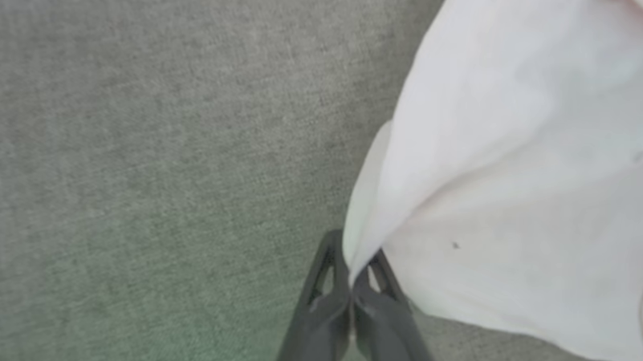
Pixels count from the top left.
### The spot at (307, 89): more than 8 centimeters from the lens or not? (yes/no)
Yes

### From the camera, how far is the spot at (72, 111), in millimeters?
Looks like 117 millimeters.

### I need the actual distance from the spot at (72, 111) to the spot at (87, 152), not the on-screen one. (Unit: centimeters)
Somewhere around 1.3 centimeters.

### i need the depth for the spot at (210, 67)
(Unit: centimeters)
I'd estimate 12.0 centimeters.

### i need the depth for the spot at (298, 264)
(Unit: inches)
Estimated at 4.5 inches.

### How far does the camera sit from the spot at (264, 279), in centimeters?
That's 11.2 centimeters.

